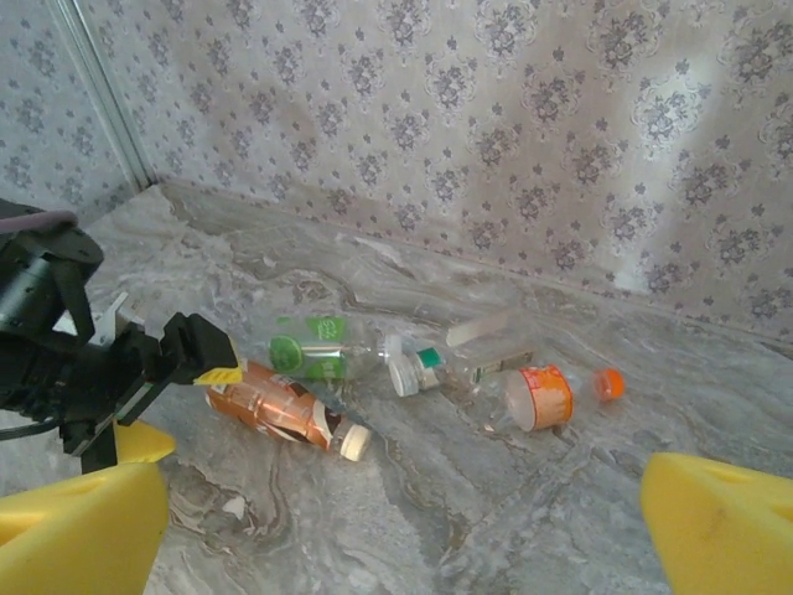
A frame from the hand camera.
1. Horizontal direction for moving the green cap seen at column 429, row 358 to the green-labelled bottle seen at column 310, row 350? (left/right)
left
2. When the copper-labelled plastic bottle seen at column 279, row 407 is moved to the green cap seen at column 429, row 358, does it go right or left in the photo?
right
